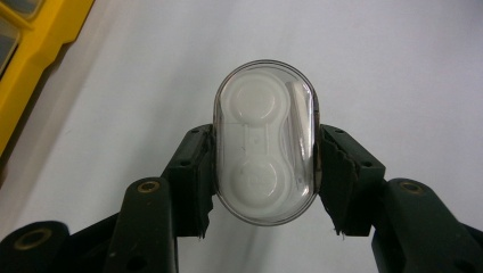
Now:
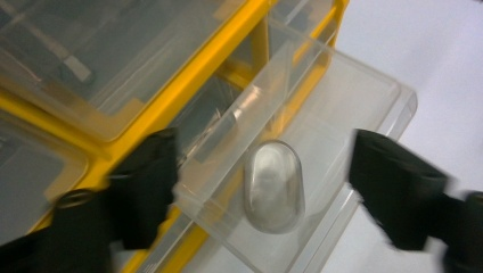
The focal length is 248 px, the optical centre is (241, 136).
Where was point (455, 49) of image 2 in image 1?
out of view
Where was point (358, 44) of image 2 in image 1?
out of view
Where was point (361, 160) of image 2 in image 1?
on the gripper
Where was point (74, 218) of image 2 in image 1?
on the gripper
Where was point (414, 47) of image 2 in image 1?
out of view
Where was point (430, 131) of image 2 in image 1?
out of view
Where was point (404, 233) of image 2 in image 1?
on the gripper
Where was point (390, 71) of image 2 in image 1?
out of view
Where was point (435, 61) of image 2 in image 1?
out of view
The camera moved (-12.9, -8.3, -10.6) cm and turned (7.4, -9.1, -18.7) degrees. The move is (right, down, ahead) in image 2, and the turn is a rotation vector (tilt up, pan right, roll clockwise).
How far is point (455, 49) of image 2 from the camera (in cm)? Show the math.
Same point in image 1: out of view, so can't triangulate
Depth by eye: about 35.6 cm
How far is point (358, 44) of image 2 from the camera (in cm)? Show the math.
Same point in image 1: out of view, so can't triangulate
Depth by eye: about 37.8 cm
